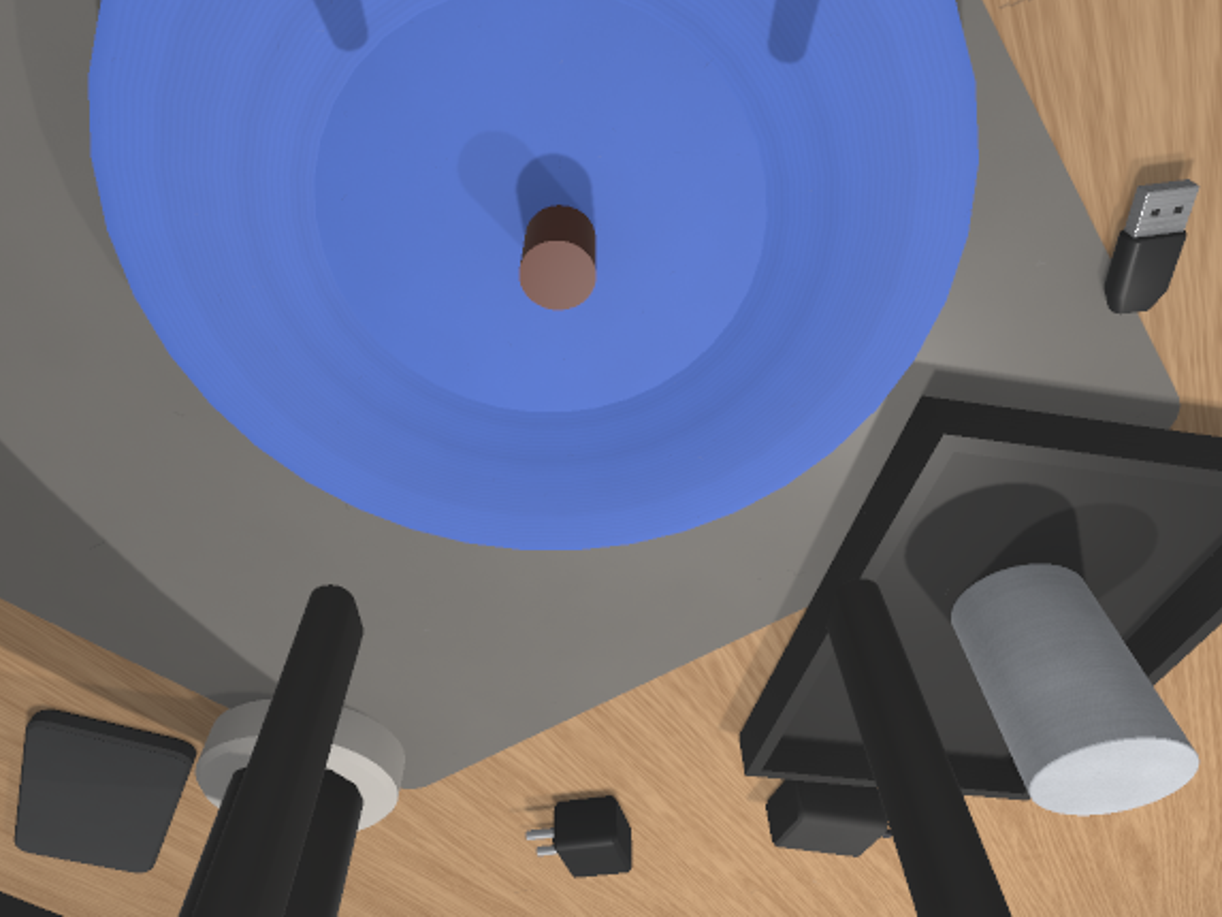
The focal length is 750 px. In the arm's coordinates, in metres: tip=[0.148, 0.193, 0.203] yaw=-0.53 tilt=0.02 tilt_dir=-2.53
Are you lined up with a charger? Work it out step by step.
Charger: at (826, 817)
Where the gripper would land: (593, 289)
Gap right in the picture ≈ 0.106 m
Gap up in the picture ≈ -0.268 m
Picture right, in the arm's axes = (cos(yaw), sin(yaw)) = (cos(-0.53), sin(-0.53)) = (0.863, -0.506)
Picture up, in the arm's axes = (-sin(yaw), cos(yaw)) = (0.506, 0.863)
Move = gap right × picture right + gap up × picture up = 0.106 × (0.863, -0.506) + (-0.268) × (0.506, 0.863) = (-0.044, -0.285) m
New position = tip + move = (0.148, 0.193) + (-0.044, -0.285) = (0.104, -0.092) m
Length of the move = √((-0.044)² + (-0.285)²) = 0.288 m
Lined up (within 0.02 m)? 0.288 ≥ 0.02, so no
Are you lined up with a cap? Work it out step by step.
Cap: at (559, 259)
Where the gripper would land: (593, 289)
Gap right in the picture ≈ -0.008 m
Gap up in the picture ≈ 0.019 m
Picture right, in the arm's axes = (cos(yaw), sin(yaw)) = (cos(-0.53), sin(-0.53)) = (0.863, -0.506)
Picture up, in the arm's axes = (-sin(yaw), cos(yaw)) = (0.506, 0.863)
Move = gap right × picture right + gap up × picture up = -0.008 × (0.863, -0.506) + 0.019 × (0.506, 0.863) = (0.003, 0.020) m
New position = tip + move = (0.148, 0.193) + (0.003, 0.020) = (0.151, 0.213) m
Length of the move = √(0.003² + 0.020²) = 0.02022 m
Lined up (within 0.02 m)? 0.02022 ≥ 0.02, so no
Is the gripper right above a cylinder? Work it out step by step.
Cylinder: at (1069, 694)
Where the gripper would land: (593, 289)
Gap right in the picture ≈ 0.145 m
Gap up in the picture ≈ -0.115 m
Picture right, in the arm's axes = (cos(yaw), sin(yaw)) = (cos(-0.53), sin(-0.53)) = (0.863, -0.506)
Picture up, in the arm's axes = (-sin(yaw), cos(yaw)) = (0.506, 0.863)
Move = gap right × picture right + gap up × picture up = 0.145 × (0.863, -0.506) + (-0.115) × (0.506, 0.863) = (0.067, -0.173) m
New position = tip + move = (0.148, 0.193) + (0.067, -0.173) = (0.215, 0.020) m
Length of the move = √(0.067² + (-0.173)²) = 0.186 m
Lined up (within 0.02 m)? 0.186 ≥ 0.02, so no
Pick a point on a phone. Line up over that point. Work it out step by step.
Phone: at (99, 790)
Where the gripper would land: (593, 289)
Gap right in the picture ≈ -0.242 m
Gap up in the picture ≈ -0.269 m
Picture right, in the arm's axes = (cos(yaw), sin(yaw)) = (cos(-0.53), sin(-0.53)) = (0.863, -0.506)
Picture up, in the arm's axes = (-sin(yaw), cos(yaw)) = (0.506, 0.863)
Move = gap right × picture right + gap up × picture up = -0.242 × (0.863, -0.506) + (-0.269) × (0.506, 0.863) = (-0.345, -0.110) m
New position = tip + move = (0.148, 0.193) + (-0.345, -0.110) = (-0.197, 0.083) m
Length of the move = √((-0.345)² + (-0.110)²) = 0.362 m
Already lined up (within 0.02 m)? 0.362 ≥ 0.02, so no
